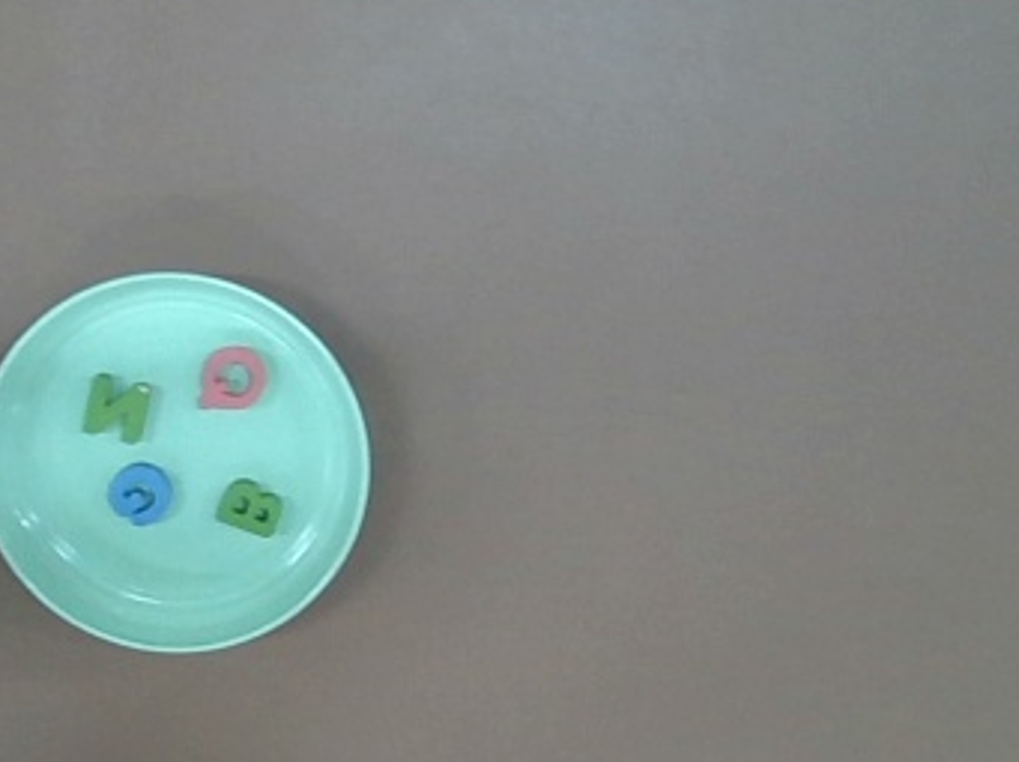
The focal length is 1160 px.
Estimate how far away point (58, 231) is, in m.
0.59
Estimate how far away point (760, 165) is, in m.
0.58
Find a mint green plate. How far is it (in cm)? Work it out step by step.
Pixel: (270, 476)
Opposite edges: (173, 276), (173, 649)
Apparent size = 649 - 276 = 373 px
True size ~ 19.5 cm
Depth = focal length * true size / apparent size = 1160 * 19.5 / 373 = 60.6 cm
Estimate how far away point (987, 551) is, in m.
0.62
